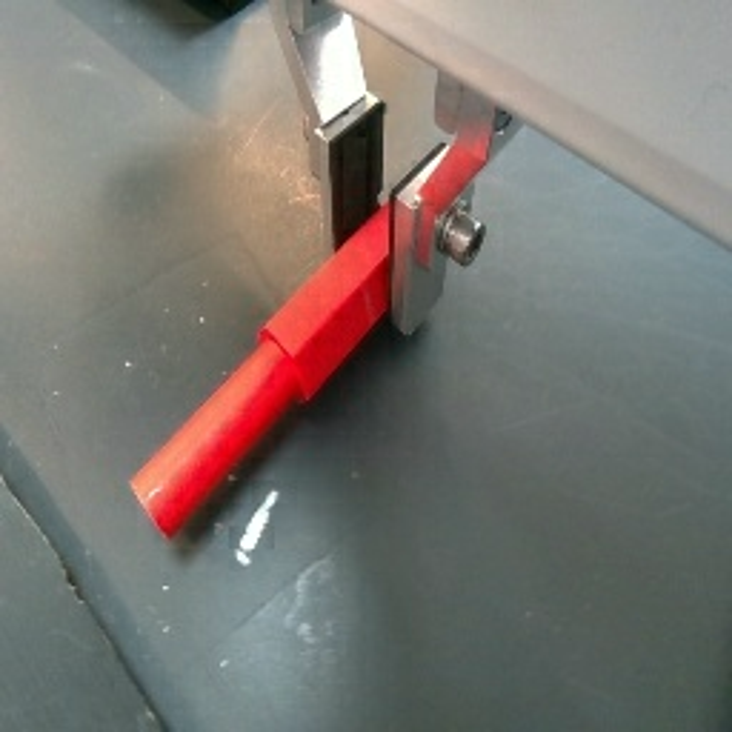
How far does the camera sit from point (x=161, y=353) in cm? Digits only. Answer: 14.7
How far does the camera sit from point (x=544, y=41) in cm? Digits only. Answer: 6.4
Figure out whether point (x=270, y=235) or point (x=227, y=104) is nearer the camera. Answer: point (x=270, y=235)
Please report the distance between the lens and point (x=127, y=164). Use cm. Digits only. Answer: 18.4
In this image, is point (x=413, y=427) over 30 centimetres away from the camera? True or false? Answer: False.
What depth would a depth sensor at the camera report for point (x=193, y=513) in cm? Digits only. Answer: 12.8
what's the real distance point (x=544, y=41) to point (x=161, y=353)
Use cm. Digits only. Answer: 12.8
